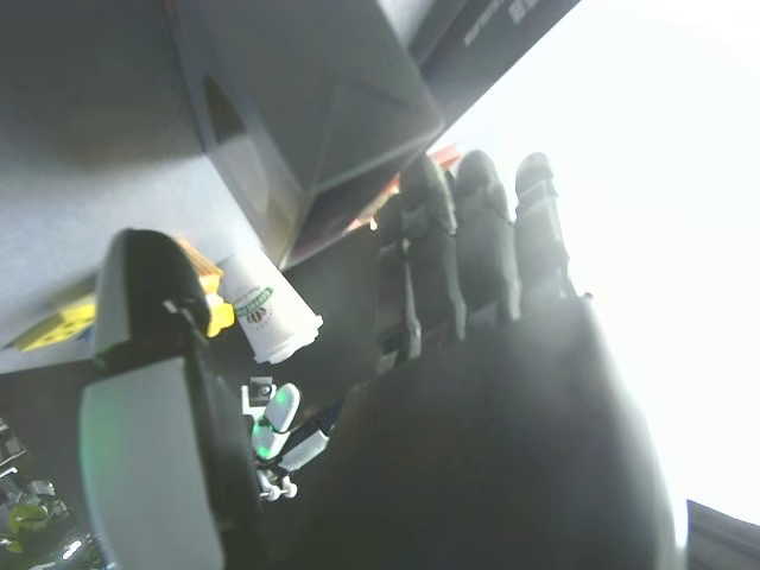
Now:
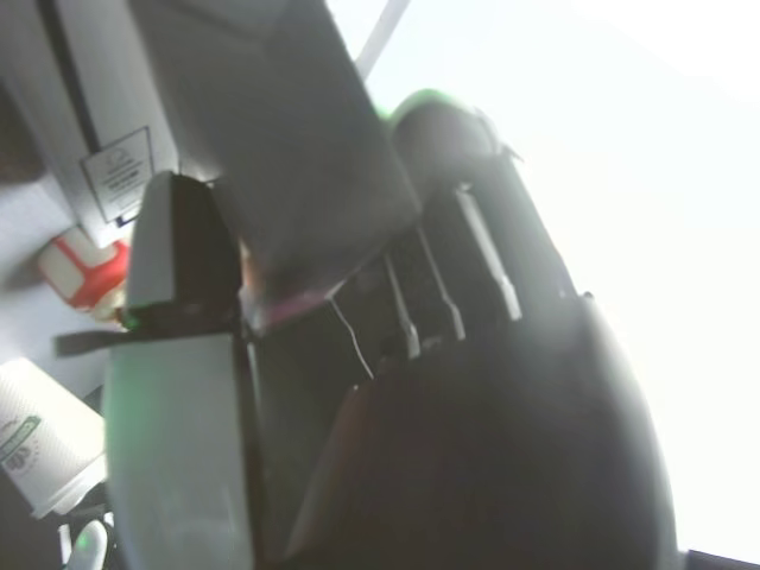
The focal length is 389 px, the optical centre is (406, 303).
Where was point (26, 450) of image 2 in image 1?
[264, 310]
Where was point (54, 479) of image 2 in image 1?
[280, 334]
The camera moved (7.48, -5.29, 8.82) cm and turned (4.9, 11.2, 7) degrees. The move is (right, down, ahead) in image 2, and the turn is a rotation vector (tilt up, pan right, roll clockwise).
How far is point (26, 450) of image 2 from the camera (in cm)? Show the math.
In image 1: (264, 310)
Lens distortion: too large to triangulate
Estimated depth ≈ 32.0 cm
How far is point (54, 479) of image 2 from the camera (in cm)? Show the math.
In image 1: (280, 334)
Lens distortion: too large to triangulate
Estimated depth ≈ 32.1 cm
